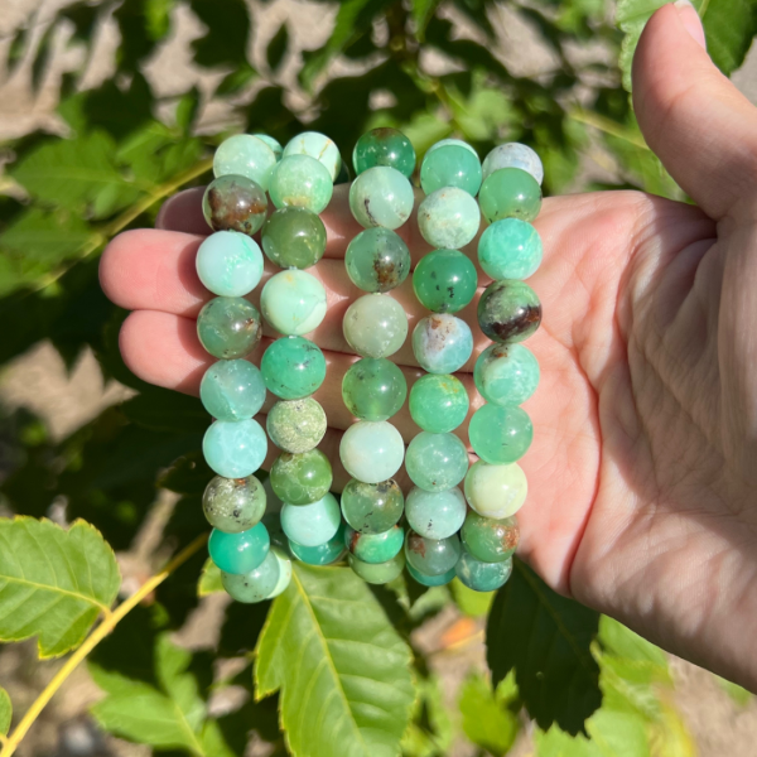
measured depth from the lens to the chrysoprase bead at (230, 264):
6.6 inches
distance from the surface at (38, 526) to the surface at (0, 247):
2.0 inches
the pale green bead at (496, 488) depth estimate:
6.8 inches
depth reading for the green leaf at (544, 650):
7.4 inches
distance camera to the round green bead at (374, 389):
6.7 inches
